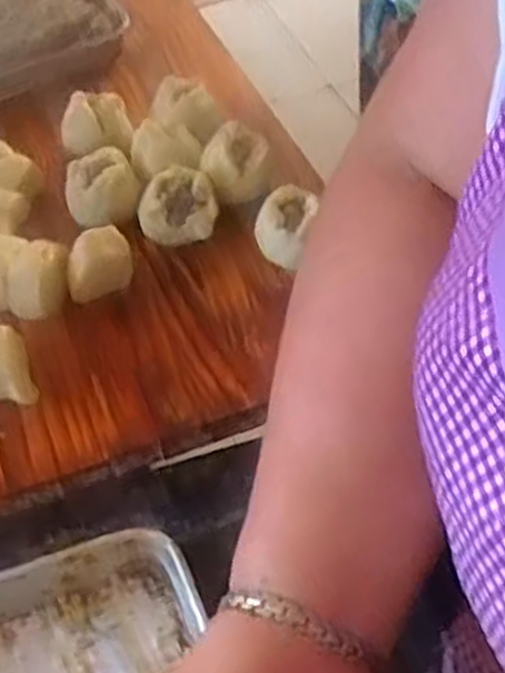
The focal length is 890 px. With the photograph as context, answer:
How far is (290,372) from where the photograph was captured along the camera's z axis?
0.365 meters

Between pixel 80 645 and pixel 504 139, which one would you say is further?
pixel 80 645

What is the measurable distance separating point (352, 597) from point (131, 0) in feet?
4.248

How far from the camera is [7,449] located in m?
0.706

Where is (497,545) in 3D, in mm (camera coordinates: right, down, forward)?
(71, 61, 264)

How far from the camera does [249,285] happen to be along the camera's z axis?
2.842ft

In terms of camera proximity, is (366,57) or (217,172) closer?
(217,172)

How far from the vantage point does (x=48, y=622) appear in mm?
650

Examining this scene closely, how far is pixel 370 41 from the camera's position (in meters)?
1.137

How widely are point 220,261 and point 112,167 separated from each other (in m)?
0.140

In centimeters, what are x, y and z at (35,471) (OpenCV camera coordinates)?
(-17.2, 10.6, 69.3)

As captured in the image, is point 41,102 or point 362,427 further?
point 41,102

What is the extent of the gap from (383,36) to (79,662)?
0.817 metres

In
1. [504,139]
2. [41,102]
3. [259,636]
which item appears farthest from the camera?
[41,102]

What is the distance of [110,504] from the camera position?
0.749 metres

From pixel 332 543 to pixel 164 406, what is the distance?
0.403 metres

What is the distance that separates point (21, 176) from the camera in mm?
880

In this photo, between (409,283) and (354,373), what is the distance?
0.040m

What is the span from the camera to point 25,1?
3.644ft

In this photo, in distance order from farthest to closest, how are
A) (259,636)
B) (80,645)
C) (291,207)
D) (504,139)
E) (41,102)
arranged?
(41,102)
(291,207)
(80,645)
(259,636)
(504,139)

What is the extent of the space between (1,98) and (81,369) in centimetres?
46.3

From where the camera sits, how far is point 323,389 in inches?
13.68

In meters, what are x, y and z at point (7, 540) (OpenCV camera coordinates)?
(-0.201, 0.167, 0.720)
